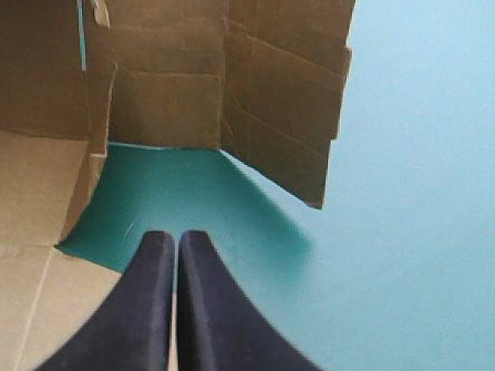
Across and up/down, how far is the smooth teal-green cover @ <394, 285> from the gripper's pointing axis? Right 13.7 centimetres, down 13.8 centimetres.
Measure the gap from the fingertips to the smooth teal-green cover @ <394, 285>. 26.5 centimetres.
